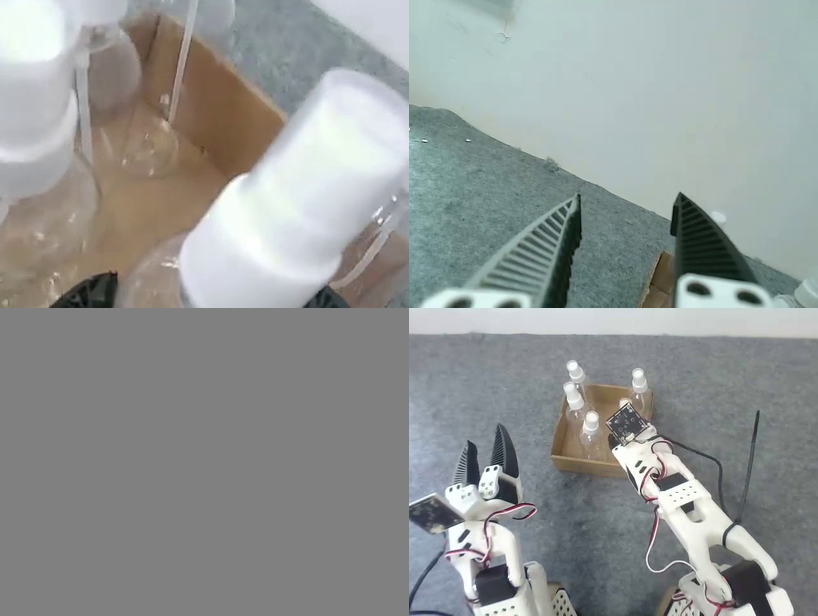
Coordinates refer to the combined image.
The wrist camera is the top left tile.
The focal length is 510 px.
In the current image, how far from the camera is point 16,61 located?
7.5cm

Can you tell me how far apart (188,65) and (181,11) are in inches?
1.42

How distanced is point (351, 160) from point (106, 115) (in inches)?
4.88

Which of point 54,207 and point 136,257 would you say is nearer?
point 54,207

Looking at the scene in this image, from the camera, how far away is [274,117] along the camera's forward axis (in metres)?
0.214

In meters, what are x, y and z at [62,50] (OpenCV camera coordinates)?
(-0.021, -0.015, 0.079)

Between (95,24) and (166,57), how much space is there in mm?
89

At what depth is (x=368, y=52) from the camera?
361 millimetres

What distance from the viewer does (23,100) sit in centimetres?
8.1

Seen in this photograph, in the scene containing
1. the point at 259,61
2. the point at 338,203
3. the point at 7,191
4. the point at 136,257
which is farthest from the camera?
the point at 259,61

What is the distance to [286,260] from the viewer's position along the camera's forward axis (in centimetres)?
7.9

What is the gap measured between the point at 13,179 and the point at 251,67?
231 mm

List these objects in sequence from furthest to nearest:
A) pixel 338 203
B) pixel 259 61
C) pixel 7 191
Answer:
pixel 259 61 > pixel 7 191 > pixel 338 203

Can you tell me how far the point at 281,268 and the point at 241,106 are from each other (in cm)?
14.8

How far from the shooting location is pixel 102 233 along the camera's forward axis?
0.221m

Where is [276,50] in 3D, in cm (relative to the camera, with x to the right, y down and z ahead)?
(4.5, -6.5, 32.9)

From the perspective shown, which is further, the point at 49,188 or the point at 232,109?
the point at 232,109

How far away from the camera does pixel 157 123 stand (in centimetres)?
25.8

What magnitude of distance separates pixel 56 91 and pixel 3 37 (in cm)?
1.2

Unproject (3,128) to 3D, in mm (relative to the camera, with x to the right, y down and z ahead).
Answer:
(-33, -4, 86)

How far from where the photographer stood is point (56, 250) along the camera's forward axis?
0.387 feet

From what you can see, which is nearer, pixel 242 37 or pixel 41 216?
pixel 41 216

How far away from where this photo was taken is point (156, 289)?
0.109 metres
